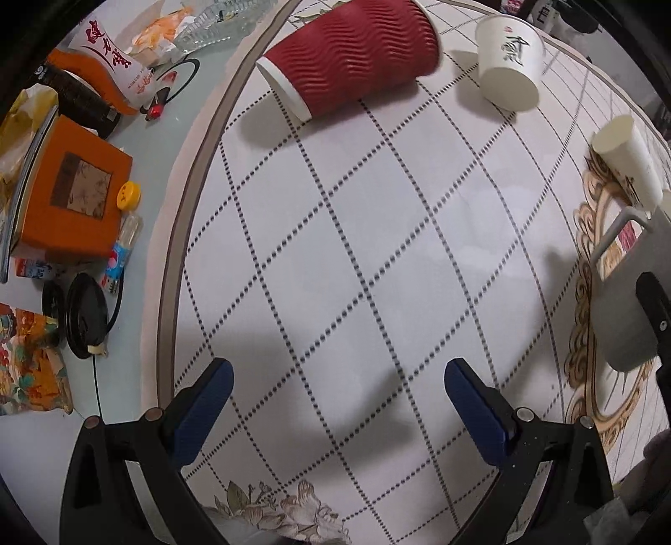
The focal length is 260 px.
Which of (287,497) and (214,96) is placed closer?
(287,497)

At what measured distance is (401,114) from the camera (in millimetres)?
160

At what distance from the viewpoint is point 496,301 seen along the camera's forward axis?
145mm

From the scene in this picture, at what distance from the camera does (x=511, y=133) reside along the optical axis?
0.149m

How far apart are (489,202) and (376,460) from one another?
0.635 feet

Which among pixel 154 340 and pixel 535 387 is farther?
pixel 154 340

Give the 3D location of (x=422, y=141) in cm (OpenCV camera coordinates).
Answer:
(6.1, -10.2, 15.7)

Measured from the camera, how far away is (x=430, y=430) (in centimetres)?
14.3

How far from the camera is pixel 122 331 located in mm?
179

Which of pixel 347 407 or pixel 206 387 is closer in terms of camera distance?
pixel 206 387

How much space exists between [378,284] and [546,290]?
12.7cm

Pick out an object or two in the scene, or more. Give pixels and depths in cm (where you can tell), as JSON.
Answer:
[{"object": "diamond-patterned tablecloth", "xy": [335, 251], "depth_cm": 15.8}, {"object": "grey cup", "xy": [625, 310]}, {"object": "orange box", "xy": [71, 196]}, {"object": "red ripple paper cup", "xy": [347, 55]}]

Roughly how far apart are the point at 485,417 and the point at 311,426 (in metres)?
0.116

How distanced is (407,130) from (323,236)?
101mm

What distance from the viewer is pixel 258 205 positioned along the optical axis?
0.165 meters

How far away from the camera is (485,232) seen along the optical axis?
5.84 inches

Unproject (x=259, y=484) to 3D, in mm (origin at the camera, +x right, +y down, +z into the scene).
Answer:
(-62, 159, 152)

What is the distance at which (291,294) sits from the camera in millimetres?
159
